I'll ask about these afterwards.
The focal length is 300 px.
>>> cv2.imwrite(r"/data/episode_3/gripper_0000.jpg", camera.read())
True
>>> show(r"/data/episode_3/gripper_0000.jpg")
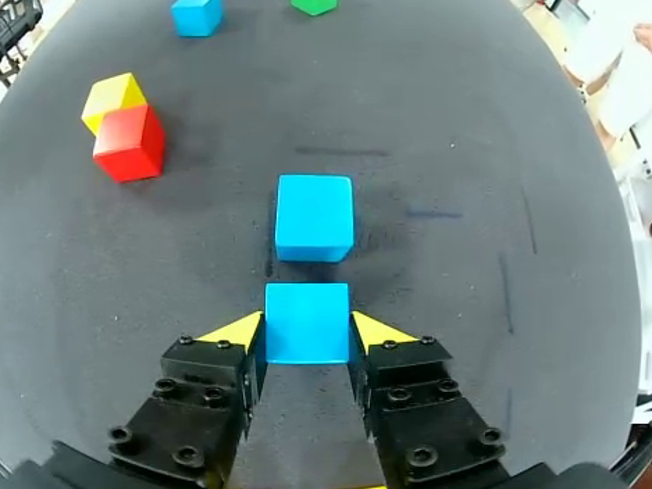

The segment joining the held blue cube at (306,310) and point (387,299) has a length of five centimetres.
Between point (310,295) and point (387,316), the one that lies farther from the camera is point (387,316).
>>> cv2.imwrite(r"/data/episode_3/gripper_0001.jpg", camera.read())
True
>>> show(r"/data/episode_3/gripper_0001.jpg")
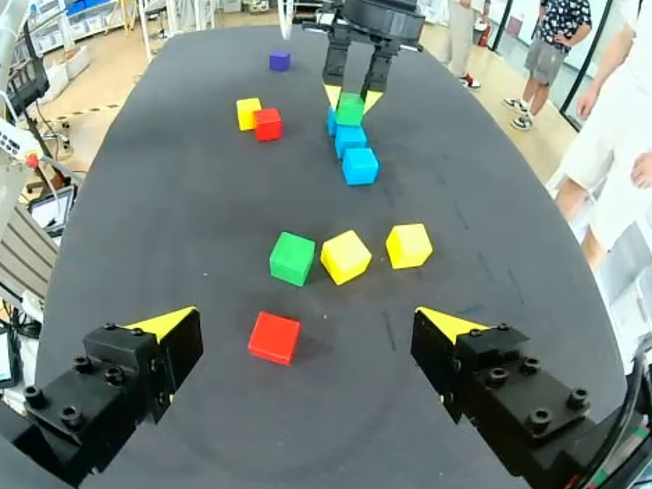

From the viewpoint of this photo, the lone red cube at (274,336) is twenty centimetres away.
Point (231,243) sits twenty-seven centimetres from the camera.
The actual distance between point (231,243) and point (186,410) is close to sixteen centimetres.
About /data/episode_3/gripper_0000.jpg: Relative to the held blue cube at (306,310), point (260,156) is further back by five centimetres.
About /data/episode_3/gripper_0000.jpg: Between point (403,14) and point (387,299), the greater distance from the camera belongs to point (403,14).
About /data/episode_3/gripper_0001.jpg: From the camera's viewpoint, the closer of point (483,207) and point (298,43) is point (483,207).
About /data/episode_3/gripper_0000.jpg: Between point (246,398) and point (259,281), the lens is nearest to point (246,398).
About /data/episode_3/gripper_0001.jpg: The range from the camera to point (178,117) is thirty-six centimetres.
